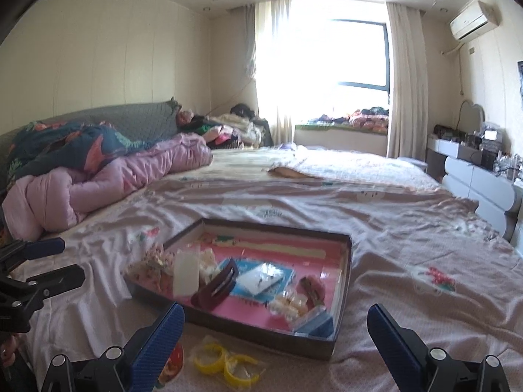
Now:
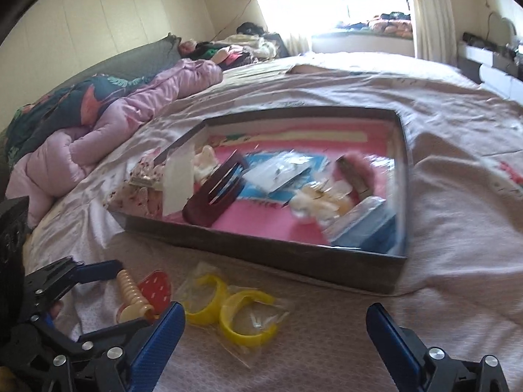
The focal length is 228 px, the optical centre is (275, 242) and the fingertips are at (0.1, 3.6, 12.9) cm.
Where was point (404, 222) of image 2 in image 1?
[338, 320]
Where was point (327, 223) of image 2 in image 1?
[291, 320]
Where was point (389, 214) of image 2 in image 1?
[328, 317]
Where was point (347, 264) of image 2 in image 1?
[301, 344]
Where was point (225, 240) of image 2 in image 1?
[223, 322]
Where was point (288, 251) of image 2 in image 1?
[266, 334]
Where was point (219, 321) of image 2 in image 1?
[224, 371]
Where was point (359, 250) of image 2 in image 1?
[308, 336]
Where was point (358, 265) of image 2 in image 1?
[308, 345]
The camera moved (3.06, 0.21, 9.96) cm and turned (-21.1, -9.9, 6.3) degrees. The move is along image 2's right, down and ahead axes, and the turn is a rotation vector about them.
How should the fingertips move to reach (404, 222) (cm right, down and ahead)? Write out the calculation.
Match in image 1: (338, 320)
Lens distortion: too large to triangulate
Depth ≈ 12.9 cm
Right of the camera ≈ 8.3 cm
Down from the camera ≈ -1.3 cm
From the fingertips = (right, down, depth) - fingertips = (8.3, -1.3, 12.9) - (0.1, 3.6, 12.9) = (8.2, -4.9, 0.0) cm
Between the fingers? no
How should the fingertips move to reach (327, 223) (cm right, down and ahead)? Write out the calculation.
Match in image 1: (291, 320)
Lens distortion: small
With the camera's turn undone = (291, 320) rotated by (21.1, 9.9, -6.3) degrees = (334, 230)
Disparity in x = 334 - 327 = 7 px, too small to triangulate
Depth ≈ 15.6 cm
Right of the camera = (x - centre x) * depth / focal length = (327 - 275) * 15.6 / 228 = 3.6 cm
Down from the camera = (y - centre y) * depth / focal length = (223 - 242) * 15.6 / 228 = -1.3 cm
From the fingertips = (right, down, depth) - fingertips = (3.6, -1.3, 15.6) - (0.1, 3.6, 12.9) = (3.5, -4.9, 2.7) cm
Between the fingers? no
